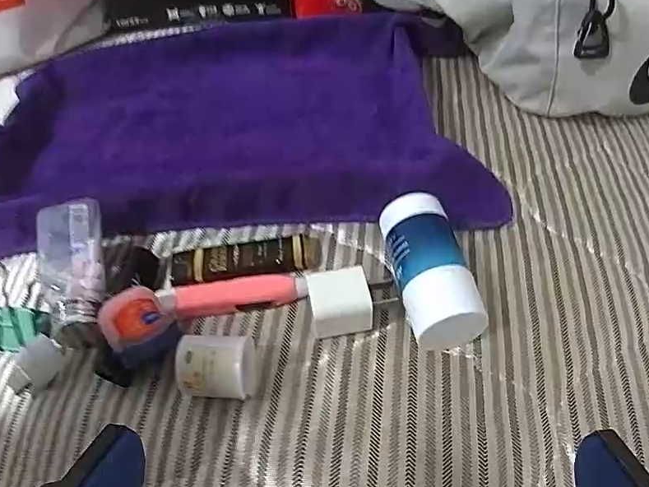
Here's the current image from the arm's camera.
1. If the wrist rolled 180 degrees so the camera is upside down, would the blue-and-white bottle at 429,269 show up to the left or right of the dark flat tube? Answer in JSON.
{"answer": "left"}
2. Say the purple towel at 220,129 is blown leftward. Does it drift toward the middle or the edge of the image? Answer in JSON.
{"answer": "the edge"}
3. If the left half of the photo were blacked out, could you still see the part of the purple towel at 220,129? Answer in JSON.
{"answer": "no"}
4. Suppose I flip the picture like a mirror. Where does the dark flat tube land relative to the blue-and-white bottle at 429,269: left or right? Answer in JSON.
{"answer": "right"}
